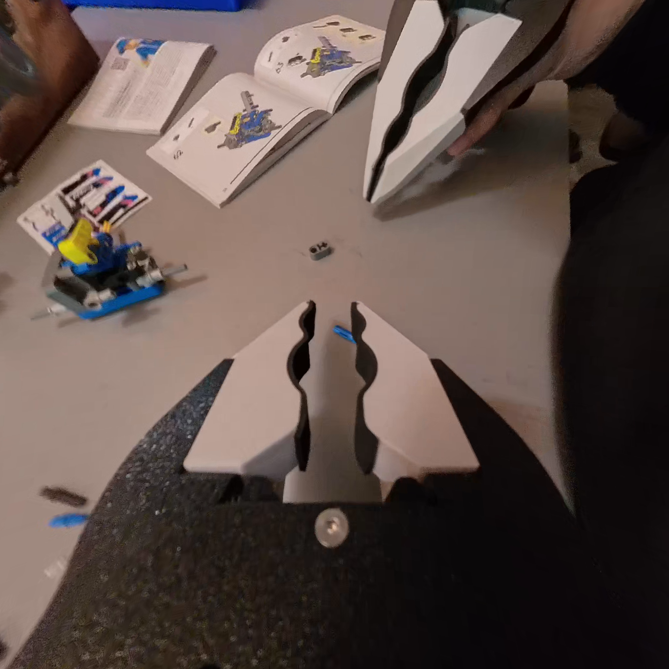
In camera coordinates, the spot at pixel (421, 144) has a depth of 16.1 cm.
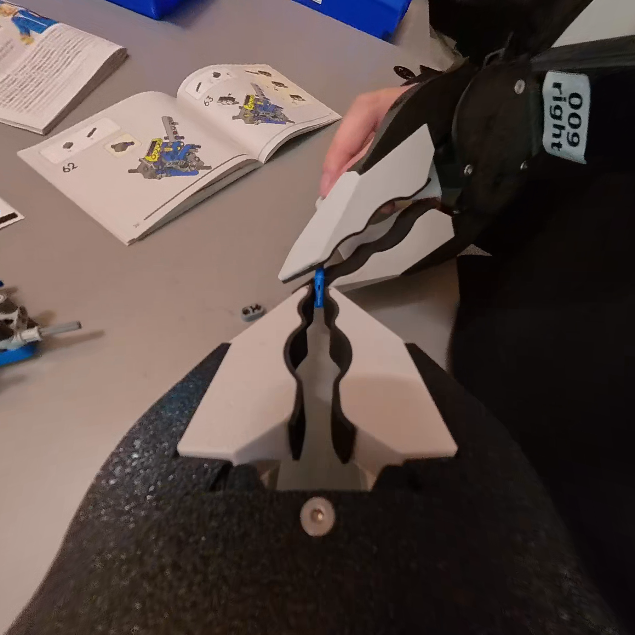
In camera coordinates, the spot at pixel (258, 367) has a depth of 8.7 cm.
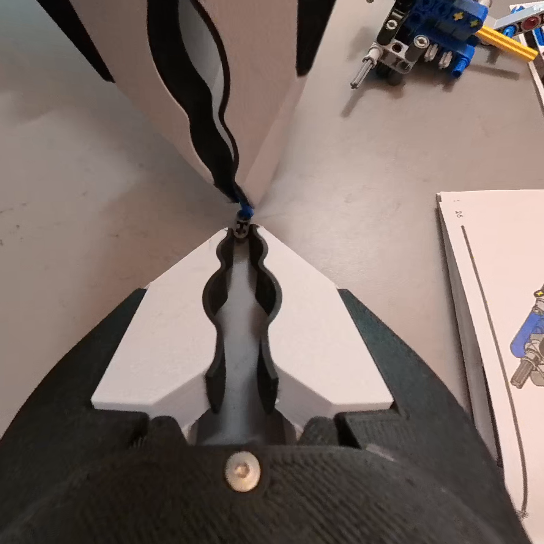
In camera coordinates, the spot at pixel (202, 362) has a depth of 7.1 cm.
